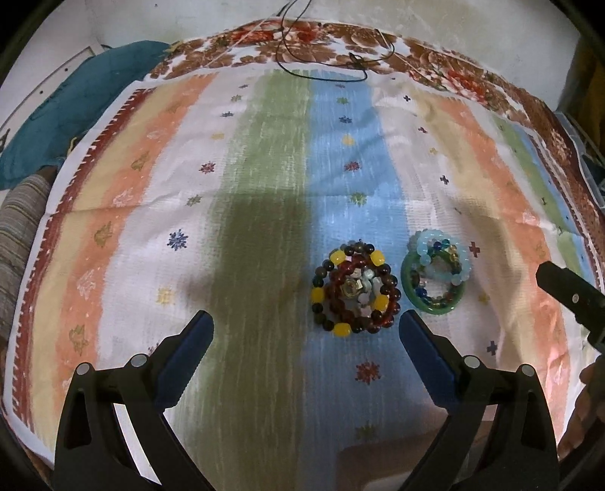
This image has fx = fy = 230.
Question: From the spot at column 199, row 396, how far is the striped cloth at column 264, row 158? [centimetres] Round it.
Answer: 27cm

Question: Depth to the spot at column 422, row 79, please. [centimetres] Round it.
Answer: 45cm

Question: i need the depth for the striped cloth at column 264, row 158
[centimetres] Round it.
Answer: 28cm

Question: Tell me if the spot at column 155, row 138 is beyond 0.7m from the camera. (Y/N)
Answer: N

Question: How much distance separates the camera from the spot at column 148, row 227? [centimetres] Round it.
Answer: 22cm

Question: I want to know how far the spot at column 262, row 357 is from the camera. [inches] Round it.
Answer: 7in

